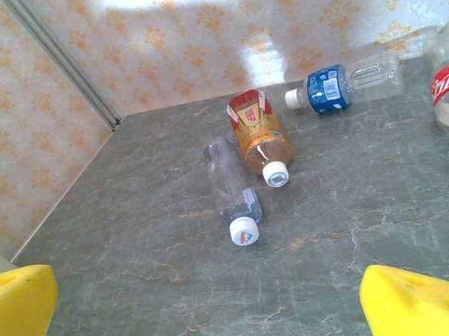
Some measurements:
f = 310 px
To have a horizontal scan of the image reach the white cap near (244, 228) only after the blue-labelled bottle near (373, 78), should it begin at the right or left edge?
right
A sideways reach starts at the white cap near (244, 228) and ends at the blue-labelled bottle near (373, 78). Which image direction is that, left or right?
right
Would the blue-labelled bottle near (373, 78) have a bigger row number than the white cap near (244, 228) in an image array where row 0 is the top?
no
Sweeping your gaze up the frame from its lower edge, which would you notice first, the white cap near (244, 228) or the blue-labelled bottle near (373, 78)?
the white cap
